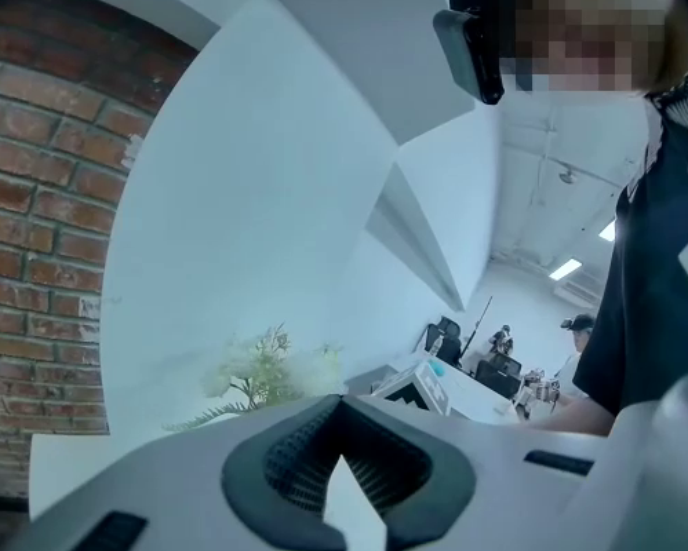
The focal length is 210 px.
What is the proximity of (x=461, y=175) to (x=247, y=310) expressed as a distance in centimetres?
112.9

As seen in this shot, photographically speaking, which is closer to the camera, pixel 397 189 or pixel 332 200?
pixel 332 200

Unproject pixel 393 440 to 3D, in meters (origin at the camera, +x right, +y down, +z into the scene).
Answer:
(0.018, 0.057, 0.060)

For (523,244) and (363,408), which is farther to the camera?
(523,244)

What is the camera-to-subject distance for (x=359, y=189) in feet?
1.332

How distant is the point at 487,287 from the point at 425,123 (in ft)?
15.219

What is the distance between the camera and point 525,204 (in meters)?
2.326

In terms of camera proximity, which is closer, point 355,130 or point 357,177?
point 355,130

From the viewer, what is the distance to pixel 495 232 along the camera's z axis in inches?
134.34

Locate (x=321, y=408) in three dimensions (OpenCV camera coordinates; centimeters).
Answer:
(-1.0, 6.3, 8.7)

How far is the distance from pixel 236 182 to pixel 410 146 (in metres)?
0.491

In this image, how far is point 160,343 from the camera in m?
0.224

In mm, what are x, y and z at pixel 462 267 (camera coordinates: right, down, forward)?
(1104, -84, 1820)

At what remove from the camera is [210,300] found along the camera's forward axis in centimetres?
26.6

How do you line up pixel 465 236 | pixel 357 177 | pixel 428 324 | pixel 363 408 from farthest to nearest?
pixel 428 324 > pixel 465 236 > pixel 357 177 > pixel 363 408

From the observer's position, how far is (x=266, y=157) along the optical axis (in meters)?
0.257

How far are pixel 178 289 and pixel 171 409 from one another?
0.743 ft

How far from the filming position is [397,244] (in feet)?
3.372

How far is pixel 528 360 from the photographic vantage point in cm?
323.0

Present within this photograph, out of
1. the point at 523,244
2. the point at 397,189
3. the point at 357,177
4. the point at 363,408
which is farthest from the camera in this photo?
the point at 523,244

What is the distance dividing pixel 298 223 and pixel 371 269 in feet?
2.047

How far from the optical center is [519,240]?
318.8 cm

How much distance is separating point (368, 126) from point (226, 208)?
0.304 metres
